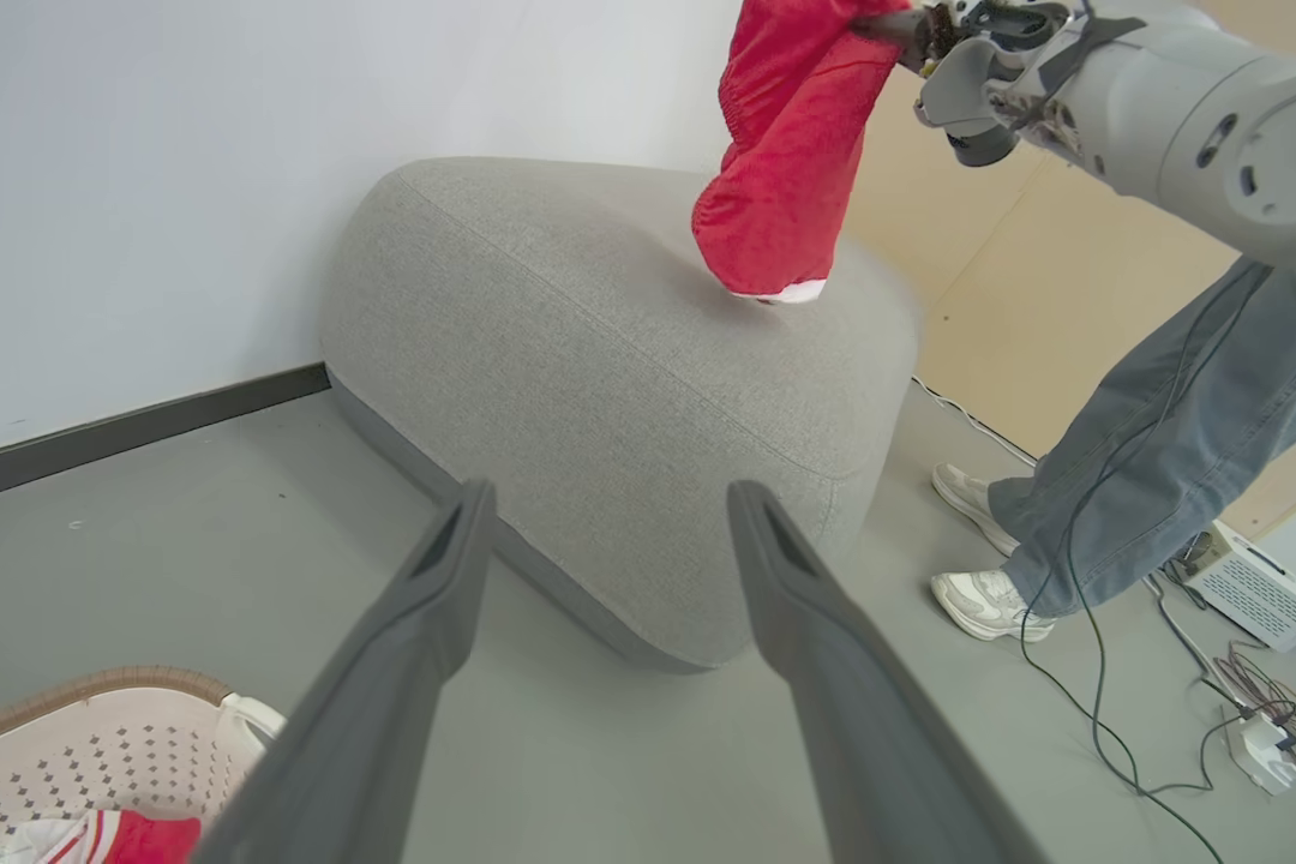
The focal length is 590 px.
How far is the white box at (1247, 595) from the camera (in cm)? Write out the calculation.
Real size ≈ 18.9 cm
Opposite edges: (1230, 621), (1273, 559)
Size in the image = √((1273 − 1230)² + (621 − 559)²) = 75 px
Depth = focal length × real size ÷ size in the image = 590 × 18.9 ÷ 75 = 148.7 cm
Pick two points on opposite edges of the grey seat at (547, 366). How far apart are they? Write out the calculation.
Real size ≈ 54.8 cm
Opposite edges: (329, 271), (868, 507)
Size in the image = √((868 − 329)² + (507 − 271)²) = 588 px
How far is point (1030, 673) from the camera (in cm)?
92.9
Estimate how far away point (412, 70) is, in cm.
55.5
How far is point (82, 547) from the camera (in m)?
0.486
